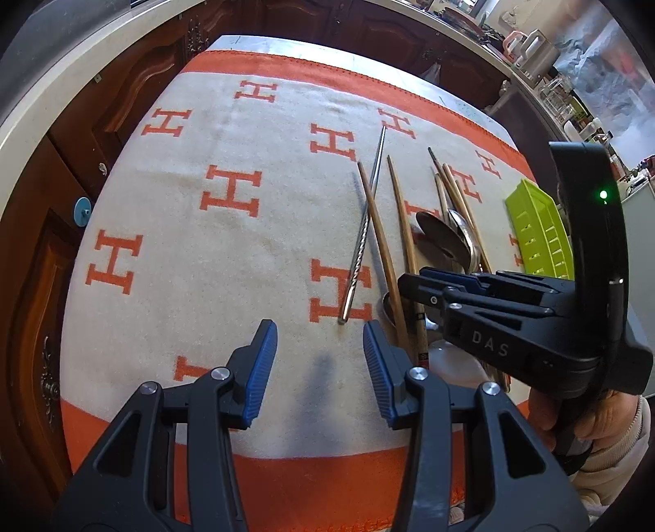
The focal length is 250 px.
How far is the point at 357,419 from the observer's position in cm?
14.6

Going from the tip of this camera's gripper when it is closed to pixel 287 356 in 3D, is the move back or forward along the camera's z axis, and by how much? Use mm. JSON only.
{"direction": "forward", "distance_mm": 21}

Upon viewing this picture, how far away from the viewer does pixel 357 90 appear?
0.286m

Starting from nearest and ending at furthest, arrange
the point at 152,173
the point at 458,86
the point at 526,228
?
1. the point at 152,173
2. the point at 526,228
3. the point at 458,86

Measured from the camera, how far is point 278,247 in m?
0.178

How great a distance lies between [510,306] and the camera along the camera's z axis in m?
0.094

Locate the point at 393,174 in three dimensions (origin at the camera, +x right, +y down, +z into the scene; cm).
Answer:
(7.2, -8.2, 23.4)

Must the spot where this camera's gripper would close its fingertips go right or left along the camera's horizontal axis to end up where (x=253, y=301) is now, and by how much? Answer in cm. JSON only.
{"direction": "left", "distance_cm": 4.4}

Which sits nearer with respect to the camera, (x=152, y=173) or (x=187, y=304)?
(x=187, y=304)

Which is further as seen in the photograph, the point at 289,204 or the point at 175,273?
the point at 289,204

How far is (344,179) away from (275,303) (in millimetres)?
124

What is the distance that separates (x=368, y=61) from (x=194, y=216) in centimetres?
42.1

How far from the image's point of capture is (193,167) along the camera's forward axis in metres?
0.183

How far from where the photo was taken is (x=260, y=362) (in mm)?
89

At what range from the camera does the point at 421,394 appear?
0.219 feet

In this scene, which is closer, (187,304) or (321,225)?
(187,304)

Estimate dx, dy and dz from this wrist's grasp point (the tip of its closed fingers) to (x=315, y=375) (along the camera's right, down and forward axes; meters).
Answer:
(-0.003, 0.043, 0.021)

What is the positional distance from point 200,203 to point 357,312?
0.142 metres

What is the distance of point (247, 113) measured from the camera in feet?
0.722

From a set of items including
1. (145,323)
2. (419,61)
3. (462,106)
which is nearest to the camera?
(145,323)

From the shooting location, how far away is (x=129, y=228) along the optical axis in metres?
0.151

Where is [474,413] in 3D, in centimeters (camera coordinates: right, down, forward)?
(5.1, 5.3, 6.0)

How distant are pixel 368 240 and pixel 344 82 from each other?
243 millimetres

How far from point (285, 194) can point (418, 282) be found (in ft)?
0.395

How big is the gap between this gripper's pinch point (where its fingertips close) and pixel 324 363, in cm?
4.4

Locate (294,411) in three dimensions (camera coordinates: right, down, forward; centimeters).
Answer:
(-1.7, 9.9, 13.9)

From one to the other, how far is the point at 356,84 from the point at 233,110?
183mm
